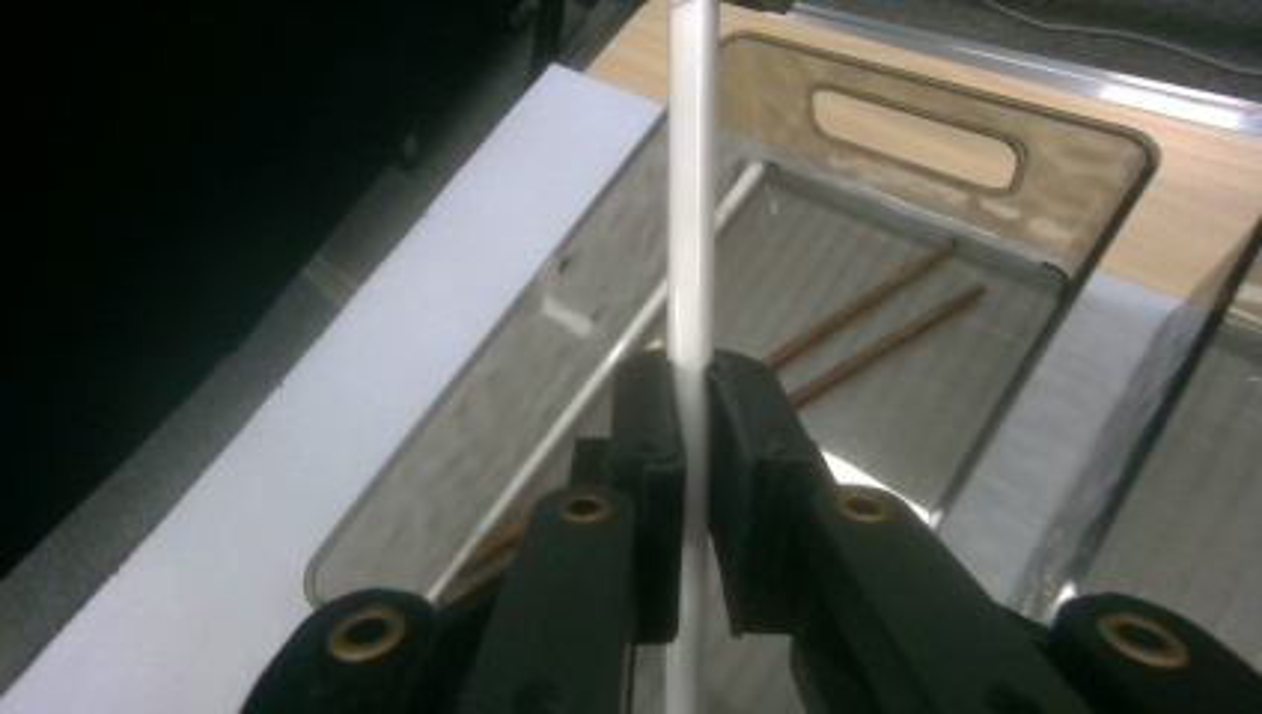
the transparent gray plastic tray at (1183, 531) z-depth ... 8.2 in
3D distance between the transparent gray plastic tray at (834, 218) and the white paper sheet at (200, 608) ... 13.9 in
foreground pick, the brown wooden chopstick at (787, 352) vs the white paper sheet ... The brown wooden chopstick
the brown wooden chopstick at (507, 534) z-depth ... 10.7 in
